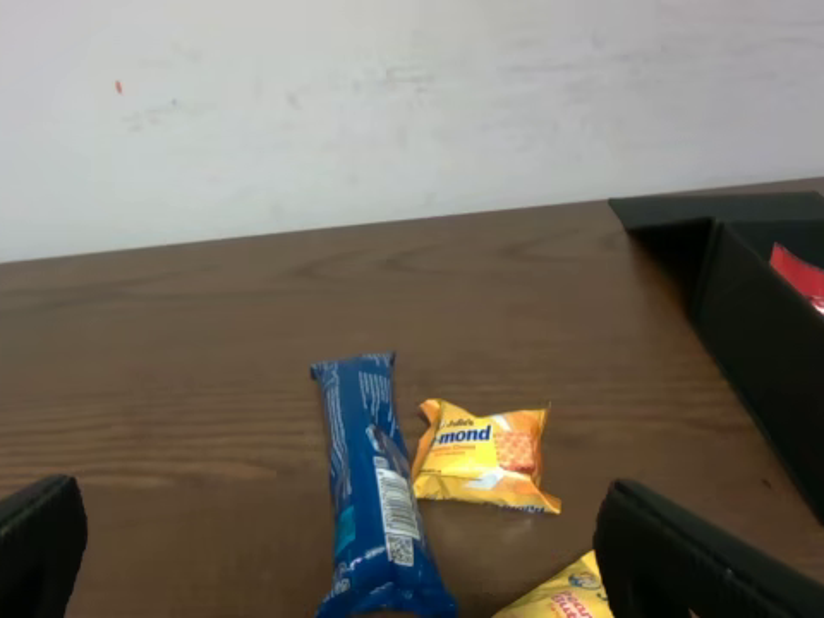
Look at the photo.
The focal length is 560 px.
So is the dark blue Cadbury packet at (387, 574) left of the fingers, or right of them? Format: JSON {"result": "right"}
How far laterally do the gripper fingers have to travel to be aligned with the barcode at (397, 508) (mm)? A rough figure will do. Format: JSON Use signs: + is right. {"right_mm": 27}
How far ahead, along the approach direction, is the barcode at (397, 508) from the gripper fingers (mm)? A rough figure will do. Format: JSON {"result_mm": 108}
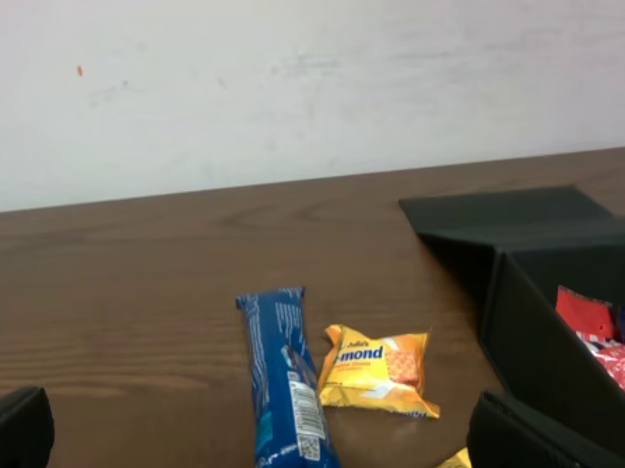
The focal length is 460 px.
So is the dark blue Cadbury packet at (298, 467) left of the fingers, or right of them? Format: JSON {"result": "right"}
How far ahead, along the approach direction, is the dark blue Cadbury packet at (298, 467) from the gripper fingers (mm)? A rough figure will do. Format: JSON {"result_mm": 83}
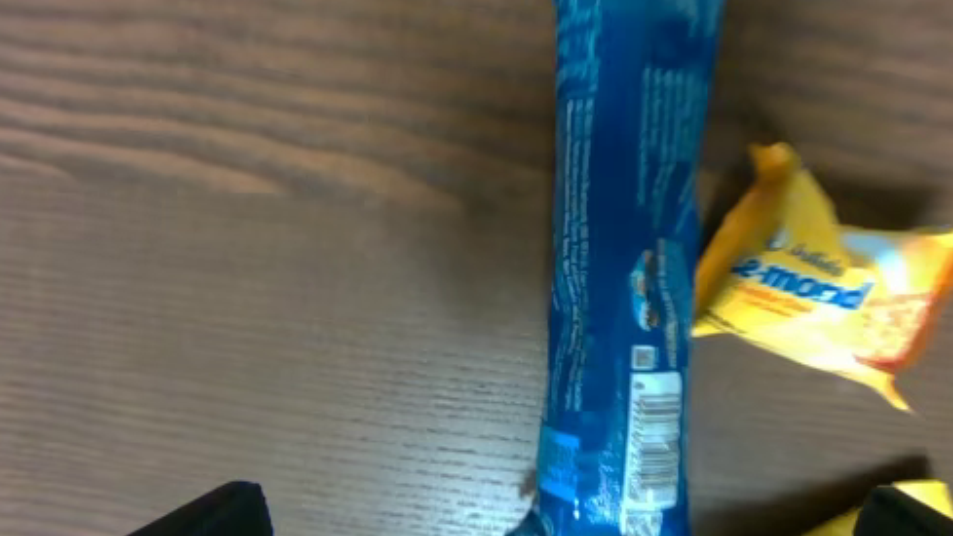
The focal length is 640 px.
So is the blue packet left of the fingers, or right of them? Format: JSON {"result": "right"}
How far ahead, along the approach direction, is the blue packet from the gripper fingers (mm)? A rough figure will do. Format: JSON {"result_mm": 120}
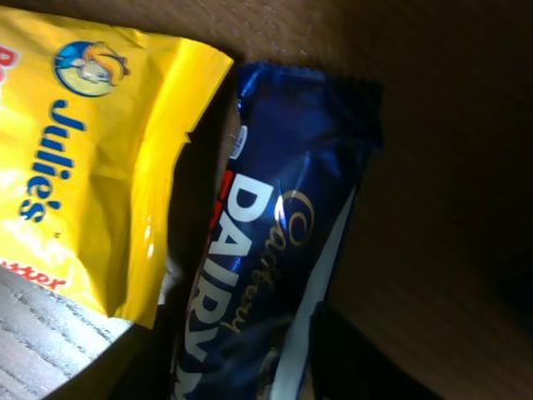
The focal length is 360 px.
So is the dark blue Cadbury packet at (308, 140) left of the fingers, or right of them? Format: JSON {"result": "right"}
